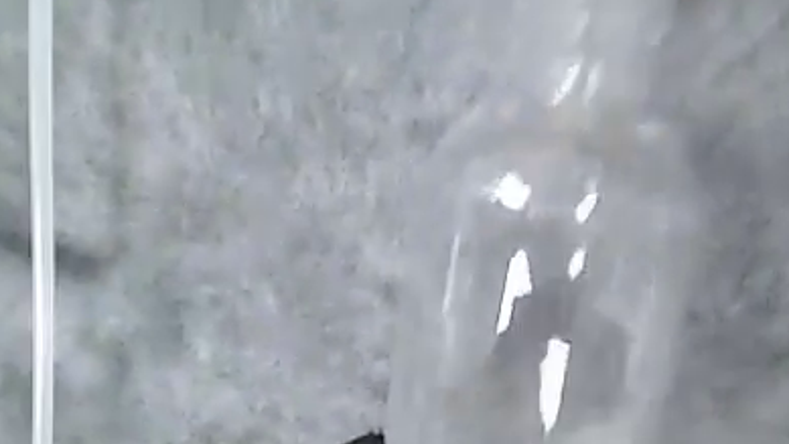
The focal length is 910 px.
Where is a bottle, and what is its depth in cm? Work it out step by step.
Location: (536, 357)
Opposite edges: (391, 376), (655, 420)
Apparent span = sqrt((655 - 391)^2 + (420 - 376)^2) = 268 px
True span: about 4.8 cm
Depth = focal length * true span / apparent span = 910 * 4.8 / 268 = 16.3 cm
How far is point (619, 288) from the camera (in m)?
0.156
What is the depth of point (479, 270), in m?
0.155
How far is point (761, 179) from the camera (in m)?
0.150
